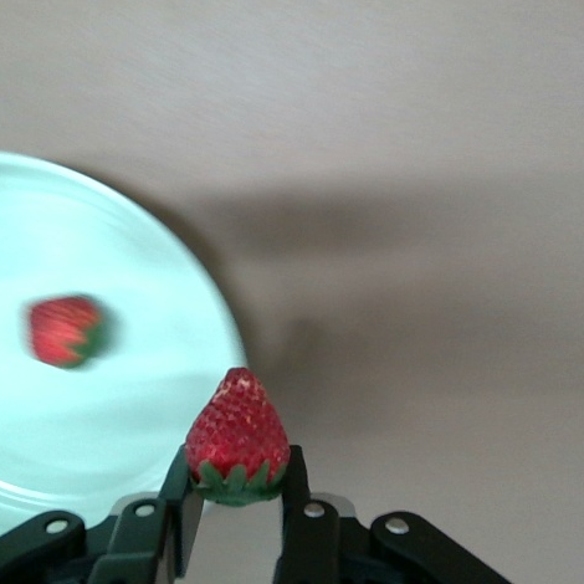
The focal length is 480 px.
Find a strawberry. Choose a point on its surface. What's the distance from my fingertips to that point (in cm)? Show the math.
Where the fingertips would meet: pixel (239, 473), depth ≈ 16.4 cm
Strawberry: pixel (236, 450), depth ≈ 12.8 cm
Forward = object depth − fingertip depth = 12.8 − 16.4 = -3.6 cm
Right of the fingertips ≈ 0.2 cm
Down from the fingertips ≈ -2.0 cm
Straight-line distance = √(forward² + right² + down²) = √((-3.6)² + 0.2² + (-2.0)²) = 4.1 cm
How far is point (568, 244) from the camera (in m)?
0.208
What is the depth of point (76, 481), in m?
0.247
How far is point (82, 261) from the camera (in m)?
0.215
